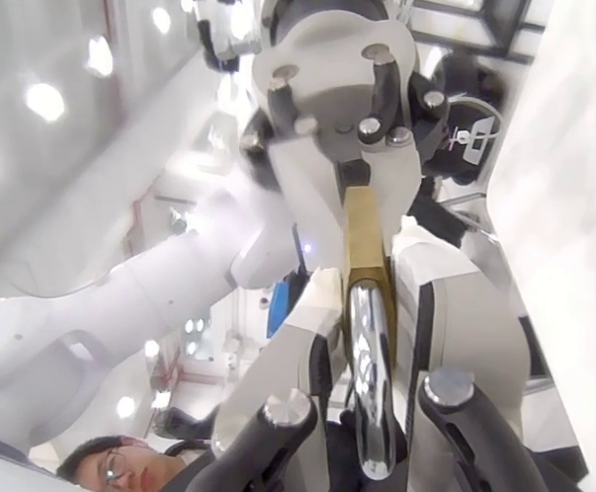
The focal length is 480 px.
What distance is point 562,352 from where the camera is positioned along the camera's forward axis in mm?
304

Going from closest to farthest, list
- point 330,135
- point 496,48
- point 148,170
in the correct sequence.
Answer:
point 330,135 → point 496,48 → point 148,170

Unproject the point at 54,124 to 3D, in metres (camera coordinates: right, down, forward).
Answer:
(-2.221, -1.115, 4.878)

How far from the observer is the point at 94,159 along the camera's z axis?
543.3 cm

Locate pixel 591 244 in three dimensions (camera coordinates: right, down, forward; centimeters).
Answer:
(19.4, -0.3, 28.9)

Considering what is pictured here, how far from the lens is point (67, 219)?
5.04 meters

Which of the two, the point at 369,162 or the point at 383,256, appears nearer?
the point at 383,256

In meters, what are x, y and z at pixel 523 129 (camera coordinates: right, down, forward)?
(0.212, -0.112, 0.429)

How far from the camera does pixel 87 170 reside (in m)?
5.34

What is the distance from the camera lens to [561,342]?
307mm

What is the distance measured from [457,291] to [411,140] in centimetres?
9.8

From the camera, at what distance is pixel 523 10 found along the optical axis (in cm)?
98.2

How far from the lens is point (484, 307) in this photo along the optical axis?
94 mm

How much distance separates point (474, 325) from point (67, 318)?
0.49m

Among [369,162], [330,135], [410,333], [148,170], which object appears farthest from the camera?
[148,170]

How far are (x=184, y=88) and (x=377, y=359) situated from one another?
6.26 meters

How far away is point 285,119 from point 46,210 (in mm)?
5445

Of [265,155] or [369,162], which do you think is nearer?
[369,162]

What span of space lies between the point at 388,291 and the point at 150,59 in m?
6.08

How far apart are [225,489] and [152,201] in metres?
5.93

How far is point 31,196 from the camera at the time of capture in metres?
4.87

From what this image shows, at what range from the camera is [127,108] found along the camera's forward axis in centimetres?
564.1

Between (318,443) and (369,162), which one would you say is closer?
(318,443)
